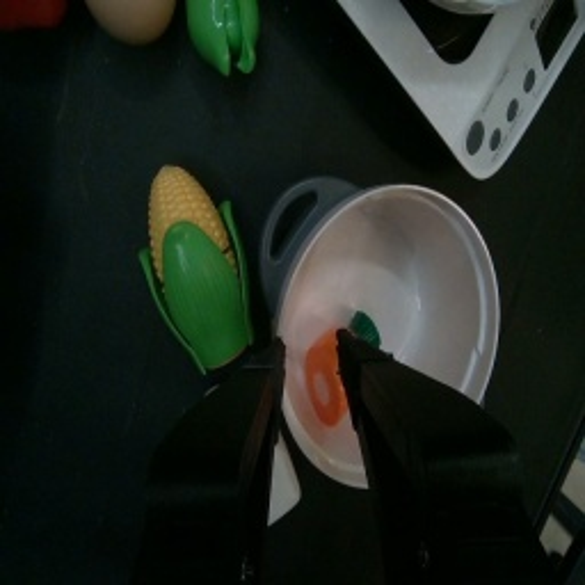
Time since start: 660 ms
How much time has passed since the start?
660 ms have passed since the start.
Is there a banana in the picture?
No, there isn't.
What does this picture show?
A black gripper reaches over a white toy pot with an orange item inside, surrounded by other toy food and a white toy stove on a dark surface.
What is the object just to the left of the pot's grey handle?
It is a toy ear of corn with green husks.
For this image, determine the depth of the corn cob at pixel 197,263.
15.5 cm
